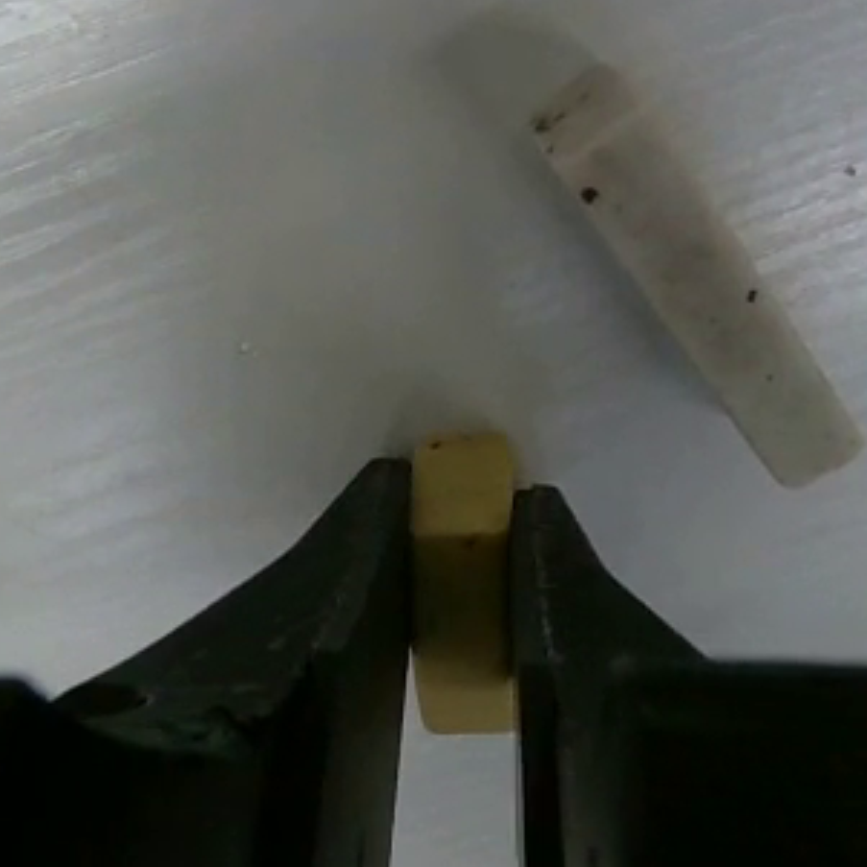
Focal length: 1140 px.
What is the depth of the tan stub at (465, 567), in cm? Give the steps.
True size ≈ 3.7 cm
Endpoints: (465, 433), (465, 733)
Size in pixels = 733 - 433 = 300 px
Distance from the camera = focal length · true size / size in pixels = 1140 · 3.7 / 300 = 14.1 cm
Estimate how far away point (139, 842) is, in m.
0.049
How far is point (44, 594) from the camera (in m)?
0.148
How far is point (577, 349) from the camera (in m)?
0.146
